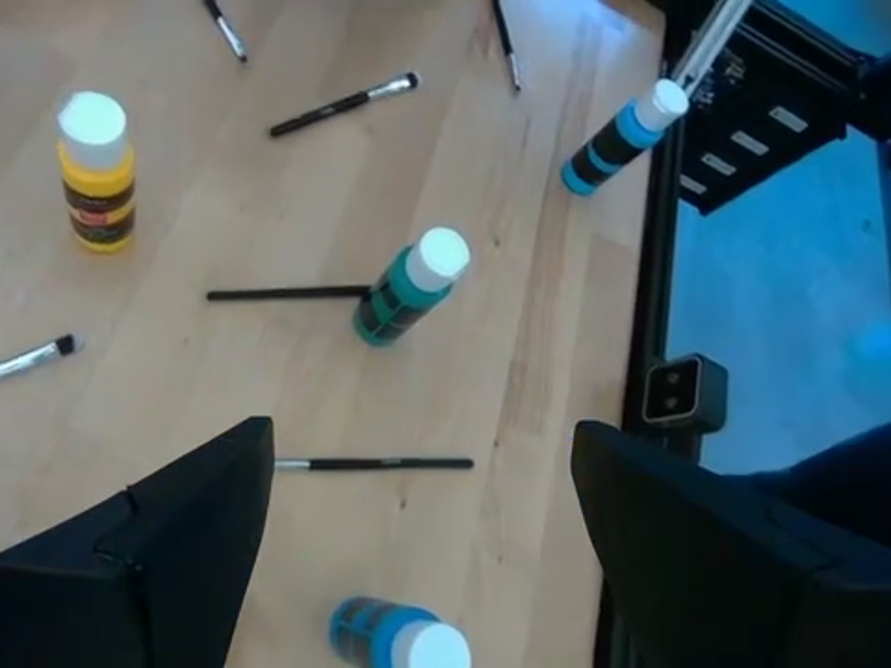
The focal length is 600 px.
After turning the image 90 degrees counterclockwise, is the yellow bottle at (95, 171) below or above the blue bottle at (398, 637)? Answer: below
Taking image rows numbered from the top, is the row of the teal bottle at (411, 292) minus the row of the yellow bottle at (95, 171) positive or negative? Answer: positive
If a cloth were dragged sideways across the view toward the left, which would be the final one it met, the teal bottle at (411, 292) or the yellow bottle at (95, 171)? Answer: the yellow bottle
